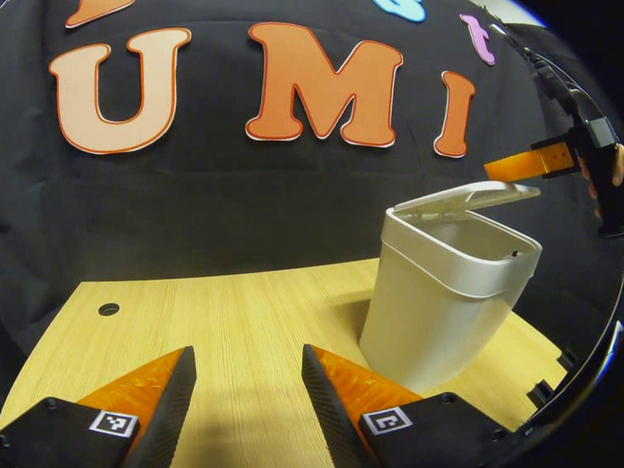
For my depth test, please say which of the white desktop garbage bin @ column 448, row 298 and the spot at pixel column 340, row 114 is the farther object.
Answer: the spot at pixel column 340, row 114
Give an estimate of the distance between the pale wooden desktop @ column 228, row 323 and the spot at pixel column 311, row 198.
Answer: 0.355 metres
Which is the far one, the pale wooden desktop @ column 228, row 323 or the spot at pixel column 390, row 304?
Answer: the pale wooden desktop @ column 228, row 323
